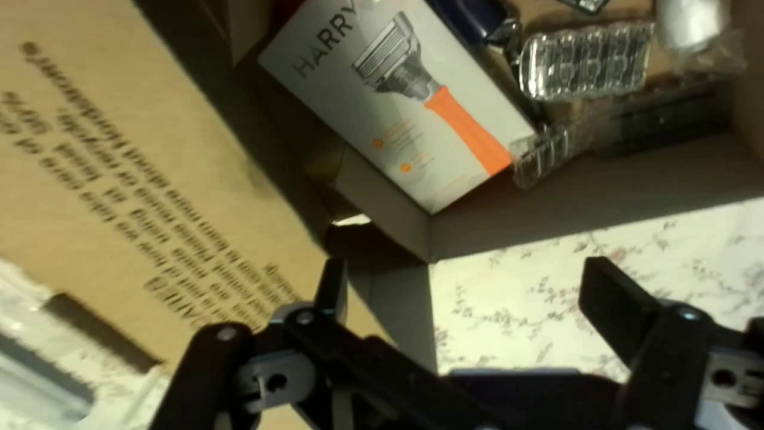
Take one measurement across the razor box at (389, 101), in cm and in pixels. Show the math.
True size ≈ 11.2 cm
Edge pixels: (351, 145), (452, 32)
Apparent size = √((452 − 351)² + (145 − 32)²) = 152 px
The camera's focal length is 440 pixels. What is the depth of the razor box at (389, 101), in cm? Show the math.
Depth = focal length × true size / apparent size = 440 × 11.2 / 152 = 32.4 cm
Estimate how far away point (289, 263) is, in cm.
17.9
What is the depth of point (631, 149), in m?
0.347
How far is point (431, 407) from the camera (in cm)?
7.4
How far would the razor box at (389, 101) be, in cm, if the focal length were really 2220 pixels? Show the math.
Depth = focal length × true size / apparent size = 2220 × 11.2 / 152 = 163.6 cm
